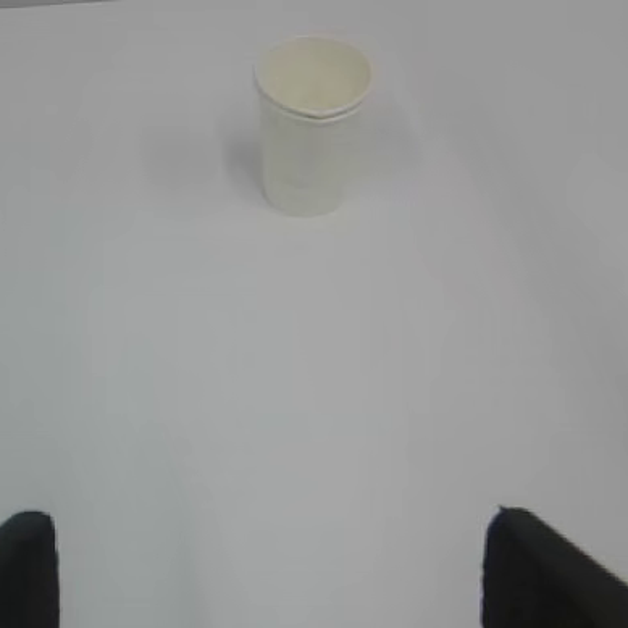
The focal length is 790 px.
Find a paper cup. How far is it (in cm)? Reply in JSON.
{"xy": [312, 79], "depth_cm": 49.2}
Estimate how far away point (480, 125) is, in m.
0.567
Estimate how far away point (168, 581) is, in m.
0.364
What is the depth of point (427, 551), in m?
0.376
